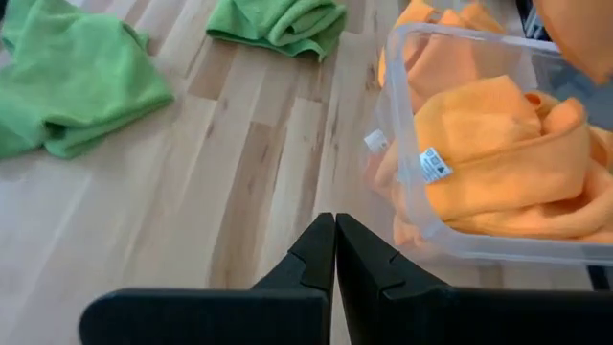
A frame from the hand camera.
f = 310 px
<question>Please report the distance between the lens and pixel (61, 142). (Unit: metres)</question>
<answer>The distance from the camera to pixel (61, 142) comes out to 0.295 meters.</answer>
<question>Checking: how far is pixel (258, 274) from my camera right now, in metres?</question>
<answer>The image puts pixel (258, 274) at a depth of 0.290 meters.</answer>
<question>How far into the scene is pixel (161, 115), counting from the camera, in metres?</question>
<answer>Pixel (161, 115) is at a depth of 0.348 meters.</answer>
<question>In the actual world, pixel (482, 264) is how far from pixel (258, 274), in metres?</question>
<answer>Between pixel (482, 264) and pixel (258, 274), the distance is 0.236 meters.</answer>
<question>How far does pixel (482, 264) lie from the point of view of this shot, in metres?</question>
<answer>Seen from the camera, pixel (482, 264) lies at a depth of 0.329 meters.</answer>
